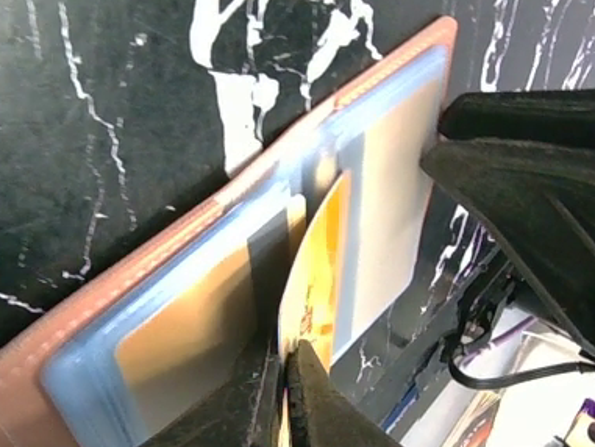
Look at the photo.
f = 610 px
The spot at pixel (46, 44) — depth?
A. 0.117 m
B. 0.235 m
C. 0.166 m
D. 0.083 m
D. 0.083 m
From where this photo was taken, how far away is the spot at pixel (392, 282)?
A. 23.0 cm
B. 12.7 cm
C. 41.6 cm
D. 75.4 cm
A. 23.0 cm
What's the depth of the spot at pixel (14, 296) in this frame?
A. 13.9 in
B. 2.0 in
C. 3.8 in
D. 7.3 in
C. 3.8 in
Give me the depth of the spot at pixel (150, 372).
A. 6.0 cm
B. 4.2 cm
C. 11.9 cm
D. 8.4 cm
C. 11.9 cm
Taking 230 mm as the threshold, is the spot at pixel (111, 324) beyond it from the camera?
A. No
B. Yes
A. No
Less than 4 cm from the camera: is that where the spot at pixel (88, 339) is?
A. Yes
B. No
B. No
